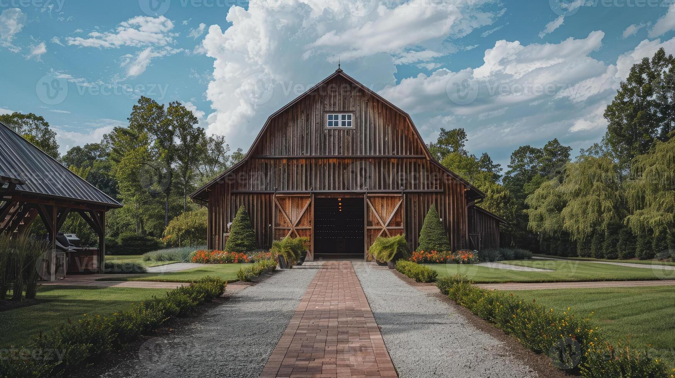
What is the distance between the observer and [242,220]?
19.2 meters

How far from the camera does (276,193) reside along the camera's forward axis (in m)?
19.8

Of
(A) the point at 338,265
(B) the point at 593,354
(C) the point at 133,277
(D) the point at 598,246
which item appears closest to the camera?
(B) the point at 593,354

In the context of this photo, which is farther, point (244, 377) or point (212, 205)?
point (212, 205)

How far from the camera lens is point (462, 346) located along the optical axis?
17.7 ft

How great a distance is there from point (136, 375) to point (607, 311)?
7342 mm

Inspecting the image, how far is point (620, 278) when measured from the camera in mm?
12211

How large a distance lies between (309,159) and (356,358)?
15.5 metres

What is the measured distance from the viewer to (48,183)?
478 inches

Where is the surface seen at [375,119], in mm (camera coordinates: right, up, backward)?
(1795, 3305, -20078)

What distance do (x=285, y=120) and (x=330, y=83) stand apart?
110 inches

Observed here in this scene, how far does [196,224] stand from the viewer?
2891cm

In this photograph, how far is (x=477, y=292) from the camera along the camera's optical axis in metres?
7.45

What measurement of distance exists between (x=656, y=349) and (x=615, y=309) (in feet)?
8.40

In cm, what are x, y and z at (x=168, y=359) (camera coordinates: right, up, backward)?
(-194, -196, -488)

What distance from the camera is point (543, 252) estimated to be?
3162 cm

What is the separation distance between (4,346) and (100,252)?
10105mm

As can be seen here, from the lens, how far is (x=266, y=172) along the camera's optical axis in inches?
787

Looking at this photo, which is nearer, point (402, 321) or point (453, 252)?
point (402, 321)

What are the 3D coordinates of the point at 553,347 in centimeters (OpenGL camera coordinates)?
(236, -173, -463)

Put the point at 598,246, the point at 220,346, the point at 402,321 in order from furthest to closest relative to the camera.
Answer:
the point at 598,246, the point at 402,321, the point at 220,346

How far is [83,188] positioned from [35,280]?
252 inches

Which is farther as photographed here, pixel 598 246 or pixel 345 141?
pixel 598 246
